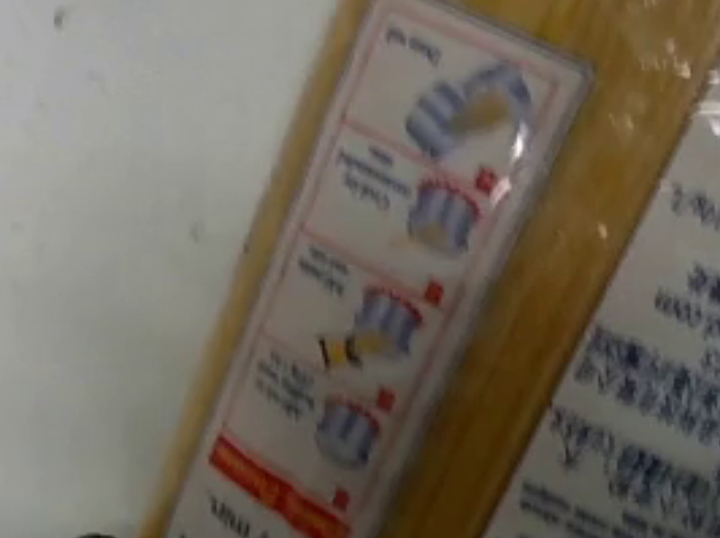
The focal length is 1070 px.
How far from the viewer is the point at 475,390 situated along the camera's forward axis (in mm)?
119

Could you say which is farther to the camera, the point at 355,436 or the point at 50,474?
the point at 50,474

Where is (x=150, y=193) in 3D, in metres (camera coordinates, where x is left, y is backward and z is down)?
(0.028, -0.154, -0.010)

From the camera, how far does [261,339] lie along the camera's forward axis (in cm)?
13.2

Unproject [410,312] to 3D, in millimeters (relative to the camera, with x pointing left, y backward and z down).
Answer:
(-6, -122, 5)

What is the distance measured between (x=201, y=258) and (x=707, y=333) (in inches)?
2.86

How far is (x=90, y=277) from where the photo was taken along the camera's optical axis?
6.21 inches

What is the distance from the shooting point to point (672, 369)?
0.11 metres

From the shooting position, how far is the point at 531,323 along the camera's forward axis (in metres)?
0.12

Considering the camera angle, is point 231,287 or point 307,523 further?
point 231,287

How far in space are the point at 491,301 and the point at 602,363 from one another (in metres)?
0.01

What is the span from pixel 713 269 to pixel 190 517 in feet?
0.24

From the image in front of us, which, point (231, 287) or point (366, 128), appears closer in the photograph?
point (366, 128)

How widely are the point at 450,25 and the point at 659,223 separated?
31 millimetres

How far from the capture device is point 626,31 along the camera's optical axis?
112 millimetres

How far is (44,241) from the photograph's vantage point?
0.521 feet

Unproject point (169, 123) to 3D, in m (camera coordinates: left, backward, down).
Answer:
(0.025, -0.152, -0.019)

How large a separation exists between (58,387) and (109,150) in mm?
36

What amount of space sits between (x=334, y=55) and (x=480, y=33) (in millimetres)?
20

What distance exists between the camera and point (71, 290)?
0.16 m

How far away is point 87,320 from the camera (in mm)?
159
